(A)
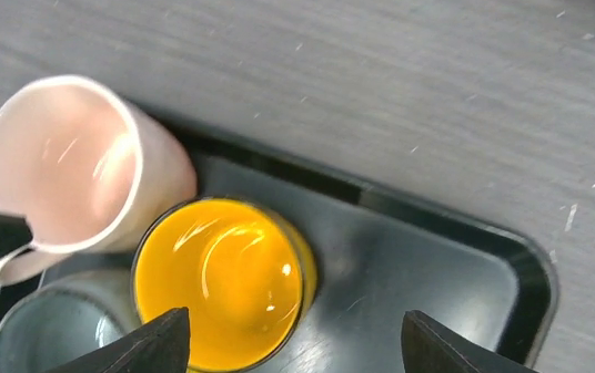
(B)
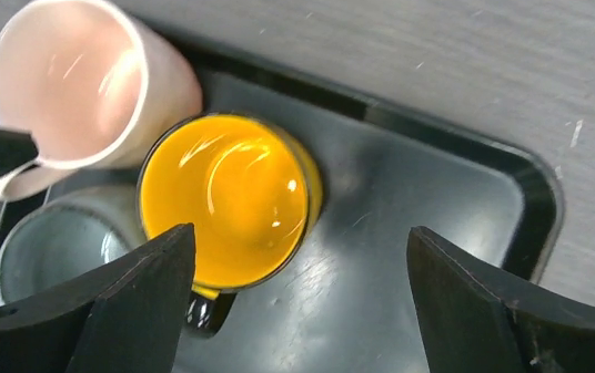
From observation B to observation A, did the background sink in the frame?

Yes.

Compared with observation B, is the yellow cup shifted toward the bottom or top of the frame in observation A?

Bottom.

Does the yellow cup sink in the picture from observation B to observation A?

Yes.

